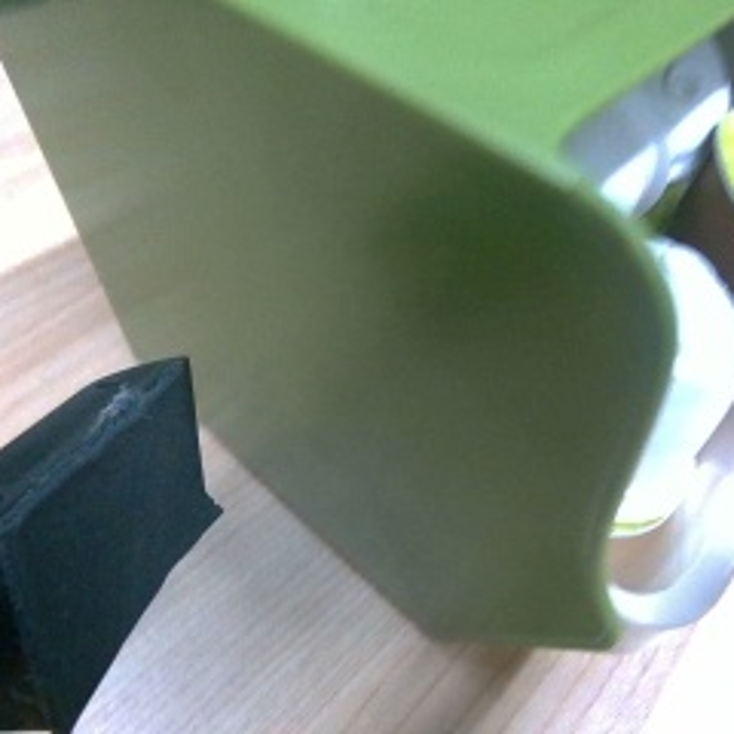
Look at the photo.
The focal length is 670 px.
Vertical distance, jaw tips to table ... 7 cm
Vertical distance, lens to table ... 16 cm
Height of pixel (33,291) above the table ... 0 cm
